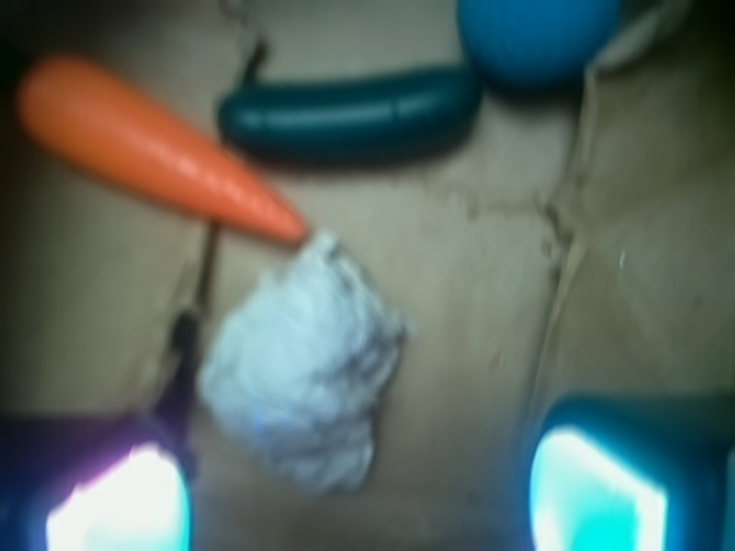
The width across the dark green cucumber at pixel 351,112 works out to 22 mm.
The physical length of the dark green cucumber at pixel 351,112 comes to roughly 71 mm.
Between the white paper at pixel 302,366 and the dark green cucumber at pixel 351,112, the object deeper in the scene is the dark green cucumber.
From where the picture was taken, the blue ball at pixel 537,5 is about 105 mm away.
